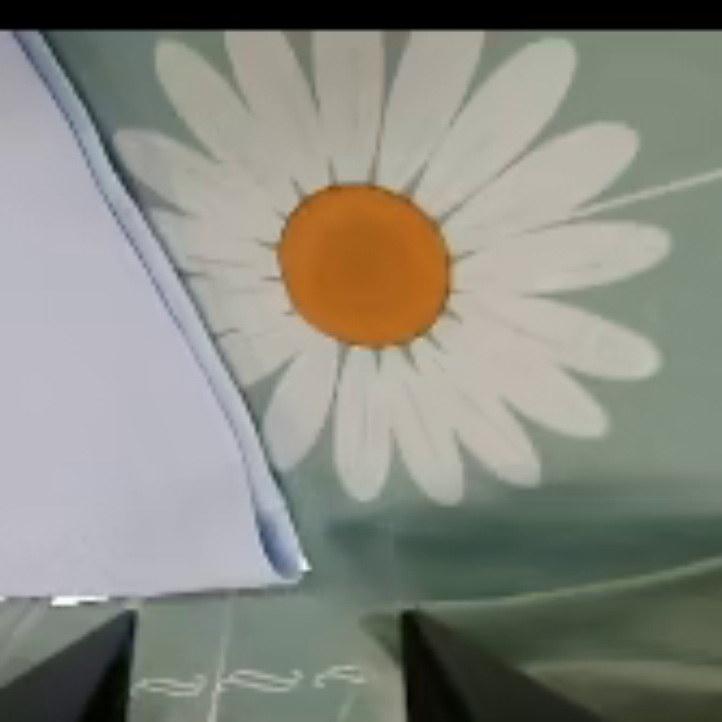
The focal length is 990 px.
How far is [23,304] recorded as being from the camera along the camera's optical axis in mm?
252

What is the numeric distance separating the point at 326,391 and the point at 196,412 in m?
0.036

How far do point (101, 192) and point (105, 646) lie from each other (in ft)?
0.366

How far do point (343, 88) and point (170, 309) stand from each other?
0.069m

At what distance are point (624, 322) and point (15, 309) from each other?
0.150 meters

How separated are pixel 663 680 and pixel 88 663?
156 mm

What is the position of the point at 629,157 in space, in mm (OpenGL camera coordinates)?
(51, 39, -202)

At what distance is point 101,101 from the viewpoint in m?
0.222

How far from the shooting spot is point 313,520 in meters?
0.264

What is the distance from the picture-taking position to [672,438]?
0.742ft

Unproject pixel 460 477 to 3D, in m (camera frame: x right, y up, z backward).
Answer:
(0.024, -0.029, -0.246)

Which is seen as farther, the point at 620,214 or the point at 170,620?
the point at 170,620

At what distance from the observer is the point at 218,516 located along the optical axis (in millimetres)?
268

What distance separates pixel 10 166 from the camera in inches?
9.19

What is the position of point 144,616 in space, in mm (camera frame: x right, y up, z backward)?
(-68, -80, -302)

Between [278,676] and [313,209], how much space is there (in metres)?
0.154

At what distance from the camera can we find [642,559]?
0.245 metres

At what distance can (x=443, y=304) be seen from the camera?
0.224m

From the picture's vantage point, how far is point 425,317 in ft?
0.743

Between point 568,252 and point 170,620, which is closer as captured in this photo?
point 568,252
